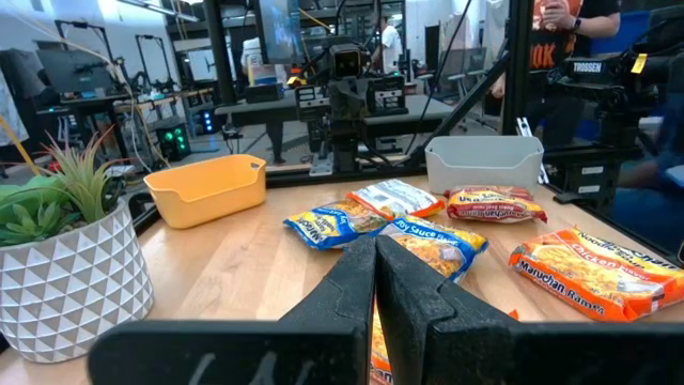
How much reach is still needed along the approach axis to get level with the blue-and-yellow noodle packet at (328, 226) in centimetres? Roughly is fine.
34 cm
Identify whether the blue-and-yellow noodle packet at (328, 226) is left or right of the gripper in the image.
Left
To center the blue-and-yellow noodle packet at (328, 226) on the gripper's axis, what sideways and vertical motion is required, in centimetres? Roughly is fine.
Left by 3 cm, down by 15 cm
